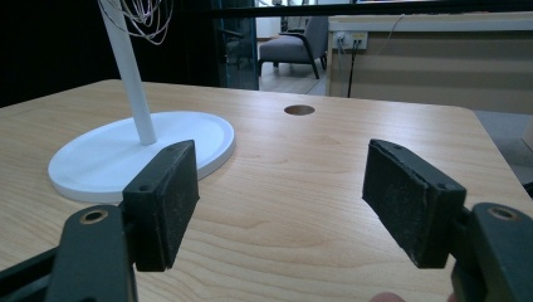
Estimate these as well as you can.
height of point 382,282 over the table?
0.000 meters
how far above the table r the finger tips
0.095 meters
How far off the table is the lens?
0.154 meters
